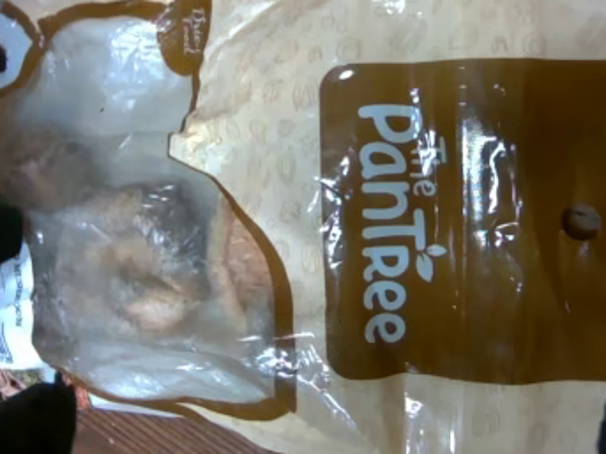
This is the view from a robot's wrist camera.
For alignment with the beige snack pouch @ column 295, row 129, the direction of travel is left.
The axial distance from the jaws to the beige snack pouch @ column 295, row 129 is 57 mm.
